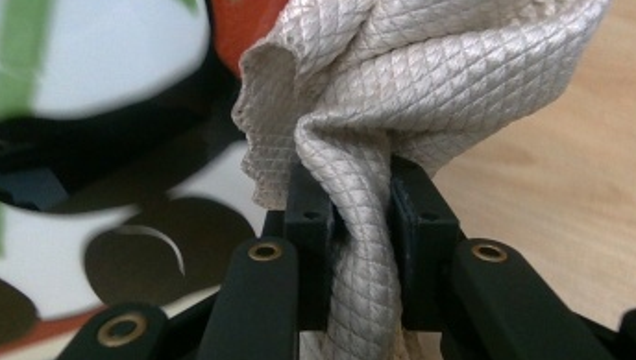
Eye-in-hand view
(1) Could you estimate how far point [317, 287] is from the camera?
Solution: It's 3.0 in away.
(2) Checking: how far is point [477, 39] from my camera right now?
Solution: I'd estimate 2.9 in.
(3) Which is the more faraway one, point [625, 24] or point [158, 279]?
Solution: That's point [625, 24].
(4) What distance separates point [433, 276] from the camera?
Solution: 3.0 in or so.
